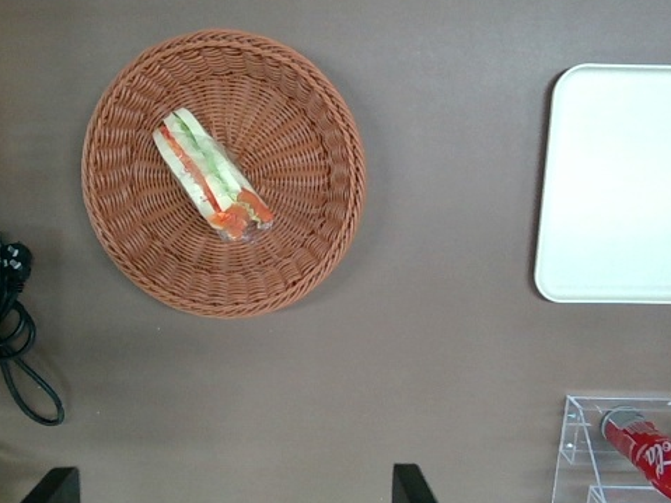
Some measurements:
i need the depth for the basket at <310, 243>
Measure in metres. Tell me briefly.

From the viewpoint of this photo, the basket at <310, 243> is 0.602m away.

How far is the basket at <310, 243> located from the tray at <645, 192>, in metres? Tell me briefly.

The segment joining the basket at <310, 243> and the tray at <645, 192> has a length of 0.383m.

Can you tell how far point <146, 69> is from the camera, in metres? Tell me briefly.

Point <146, 69> sits 0.536m from the camera.

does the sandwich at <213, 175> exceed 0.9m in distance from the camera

no

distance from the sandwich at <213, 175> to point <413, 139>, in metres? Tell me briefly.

The distance of the sandwich at <213, 175> from point <413, 139> is about 0.233m.

